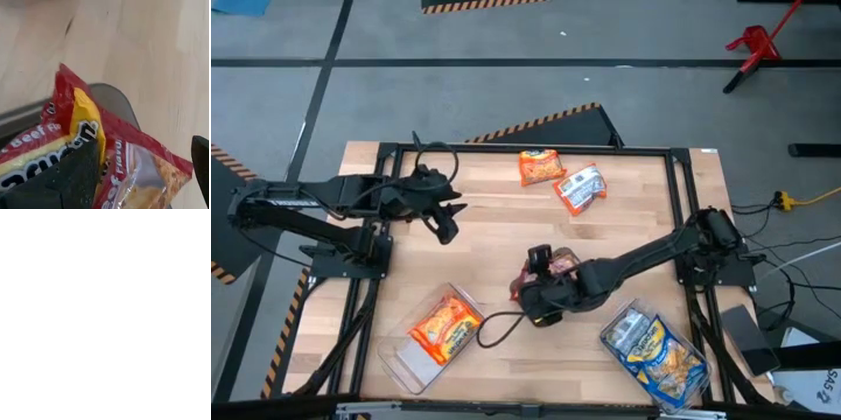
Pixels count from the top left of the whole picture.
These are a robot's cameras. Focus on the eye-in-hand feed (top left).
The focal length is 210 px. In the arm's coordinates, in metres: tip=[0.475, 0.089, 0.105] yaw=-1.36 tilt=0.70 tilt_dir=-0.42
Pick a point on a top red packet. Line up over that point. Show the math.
Top red packet: pixel (114, 166)
Where the gripper would land: (130, 150)
Offset right in the image ≈ -0.013 m
Offset up in the image ≈ -0.008 m
Image right, in the arm's axes = (cos(yaw), sin(yaw)) = (cos(-1.36), sin(-1.36)) = (0.209, -0.978)
Image up, in the arm's axes = (-sin(yaw), cos(yaw)) = (0.978, 0.209)
Move = offset right × image right + offset up × image up = -0.013 × (0.209, -0.978) + (-0.008) × (0.978, 0.209) = (-0.011, 0.011) m
Goal = tip + move = (0.475, 0.089) + (-0.011, 0.011) = (0.464, 0.100) m
Distance to move = √((-0.011)² + 0.011²) = 0.016 m
Already lined up (within 0.02 m)? 0.016 < 0.02, so yes
